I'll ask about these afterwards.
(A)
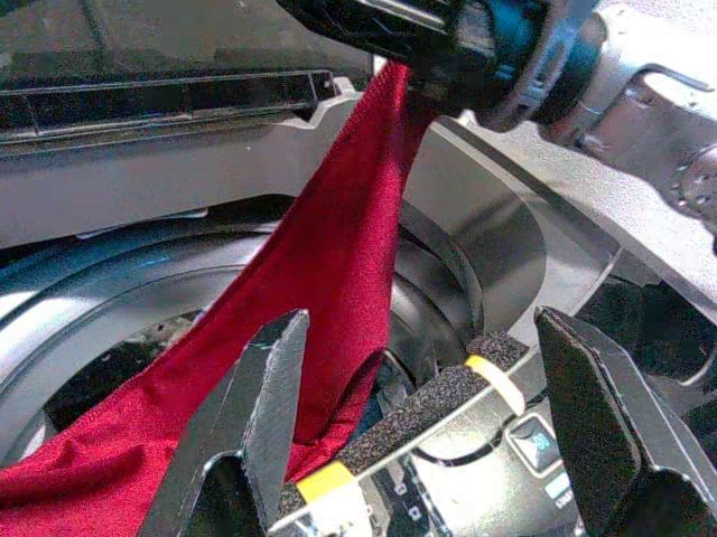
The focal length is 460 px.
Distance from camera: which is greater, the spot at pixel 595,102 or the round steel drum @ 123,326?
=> round steel drum @ 123,326
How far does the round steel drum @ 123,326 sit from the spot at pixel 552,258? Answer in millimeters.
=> 379
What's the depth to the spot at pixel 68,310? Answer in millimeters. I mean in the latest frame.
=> 382
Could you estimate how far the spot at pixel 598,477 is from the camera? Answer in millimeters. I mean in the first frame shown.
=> 77
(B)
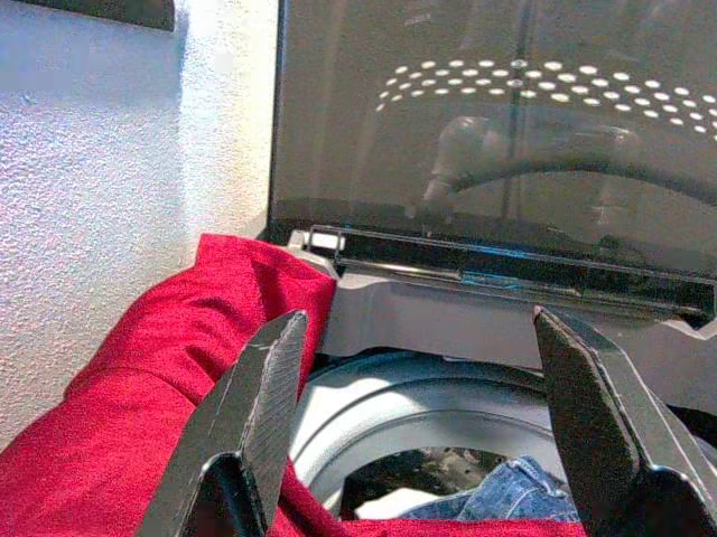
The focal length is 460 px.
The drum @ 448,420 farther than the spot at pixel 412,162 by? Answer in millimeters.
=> 105
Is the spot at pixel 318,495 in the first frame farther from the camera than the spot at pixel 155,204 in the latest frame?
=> No
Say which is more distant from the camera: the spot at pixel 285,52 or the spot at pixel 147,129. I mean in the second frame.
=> spot at pixel 147,129
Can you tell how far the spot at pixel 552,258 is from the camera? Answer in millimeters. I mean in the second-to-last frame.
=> 277
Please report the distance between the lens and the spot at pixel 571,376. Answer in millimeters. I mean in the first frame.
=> 88
